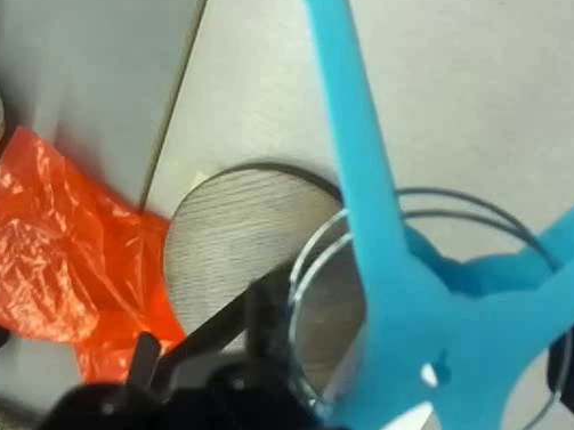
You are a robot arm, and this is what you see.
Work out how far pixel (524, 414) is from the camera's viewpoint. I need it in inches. Roughly 21 in.
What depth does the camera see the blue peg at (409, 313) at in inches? It's 6 in away.
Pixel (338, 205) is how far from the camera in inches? Roughly 21 in.
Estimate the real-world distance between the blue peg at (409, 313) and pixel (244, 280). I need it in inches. approx 17 in
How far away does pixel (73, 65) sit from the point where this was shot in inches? Roughly 24 in from the viewpoint.
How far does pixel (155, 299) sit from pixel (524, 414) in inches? Roughly 11 in in a straight line.
